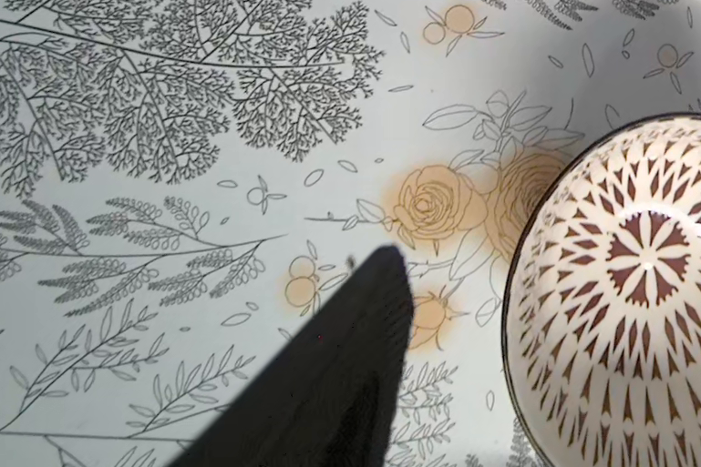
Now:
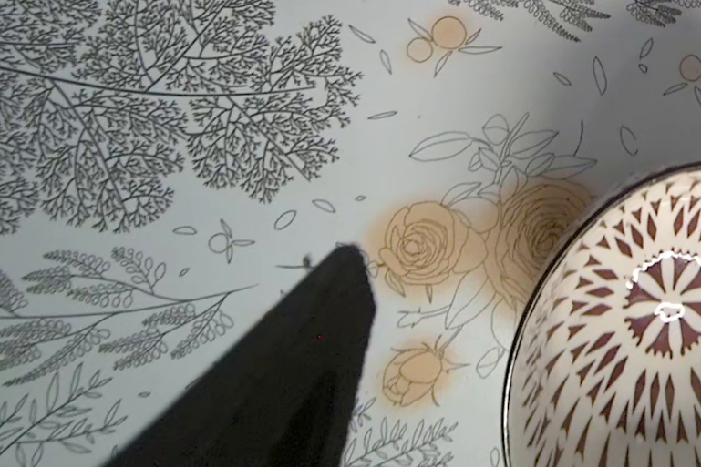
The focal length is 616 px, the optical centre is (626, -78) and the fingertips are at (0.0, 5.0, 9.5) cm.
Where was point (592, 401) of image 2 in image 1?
[577, 339]
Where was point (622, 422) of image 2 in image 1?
[603, 360]
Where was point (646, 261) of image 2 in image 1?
[626, 219]
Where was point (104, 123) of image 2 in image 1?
[164, 88]
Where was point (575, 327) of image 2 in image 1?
[564, 272]
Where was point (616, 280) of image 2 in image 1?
[600, 234]
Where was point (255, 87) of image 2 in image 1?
[293, 61]
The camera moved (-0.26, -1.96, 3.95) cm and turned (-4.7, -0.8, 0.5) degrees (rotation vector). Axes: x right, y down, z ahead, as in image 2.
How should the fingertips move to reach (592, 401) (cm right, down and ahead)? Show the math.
Match in image 1: (577, 339)
Lens distortion: small
Corrected for the turn = (577, 339) rotated by (4.7, 0.8, -0.5) degrees = (591, 269)
Parallax in y = 269 - 401 = -132 px
Pixels from centre = 269 - (-78) = 347 px
Depth = (focal length * move down - pixels from centre * move ahead) / parallax = (616 * (-1.96) - 347 * 3.95) / (-132) = (-1207.36 - 1370.65) / (-132) = -2578.01 / (-132) = 19.5 cm
Right of the camera: about -1.1 cm
Down from the camera: about 14.3 cm
Offset = (right, down, depth) - fingertips = (-1.1, 14.3, 19.5) - (0.0, 5.0, 9.5) = (-1.1, 9.3, 10.0) cm
If I closed now, would that point be between the fingertips? no
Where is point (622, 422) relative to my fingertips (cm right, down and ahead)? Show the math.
Match in image 1: (603, 360)
Lens distortion: small
Corrected for the turn = (603, 360) rotated by (4.7, 0.8, -0.5) degrees = (616, 288)
Parallax in y = 288 - 422 = -134 px
Pixels from centre = 288 - (-78) = 366 px
Depth = (focal length * move down - pixels from centre * move ahead) / parallax = (616 * (-1.96) - 366 * 3.95) / (-134) = (-1207.36 - 1445.7) / (-134) = -2653.06 / (-134) = 19.8 cm
Right of the camera: about -0.2 cm
Down from the camera: about 15.1 cm
Offset = (right, down, depth) - fingertips = (-0.2, 15.1, 19.8) - (0.0, 5.0, 9.5) = (-0.2, 10.1, 10.3) cm
If I closed now, would that point be between the fingertips? no
